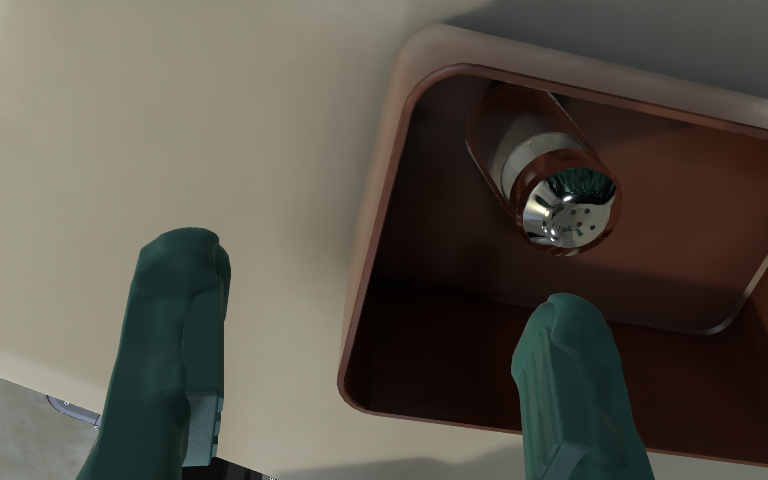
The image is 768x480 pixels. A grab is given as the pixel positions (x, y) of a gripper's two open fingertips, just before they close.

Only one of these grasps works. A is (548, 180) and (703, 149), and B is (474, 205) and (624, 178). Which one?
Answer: B

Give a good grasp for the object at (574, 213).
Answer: [[480, 223], [622, 132]]

